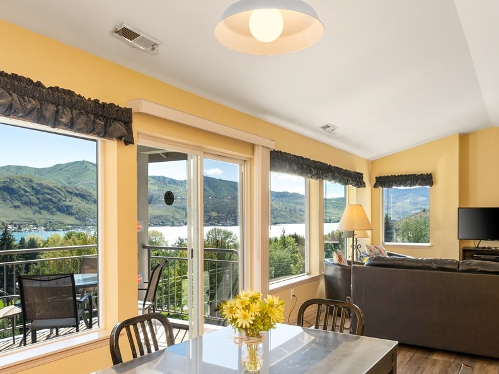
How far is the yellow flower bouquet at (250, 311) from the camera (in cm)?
173.5
